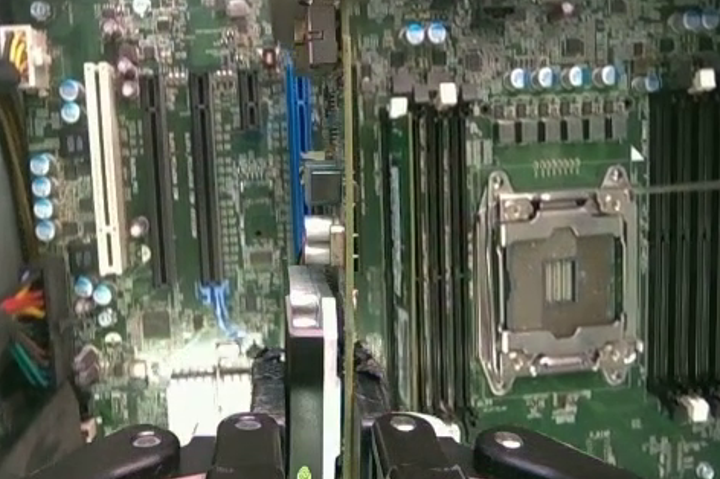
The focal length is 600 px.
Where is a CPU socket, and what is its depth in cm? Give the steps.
Position in the image: (556, 258)
Opposite edges: (554, 190), (561, 373)
Span in the image = √((561 − 554)² + (373 − 190)²) = 183 px
Actual span ≈ 8.5 cm
Depth = focal length × actual span ÷ span in the image = 600 × 8.5 ÷ 183 = 27.9 cm
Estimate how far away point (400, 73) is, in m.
0.26
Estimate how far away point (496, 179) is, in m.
0.27
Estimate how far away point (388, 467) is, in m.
0.09
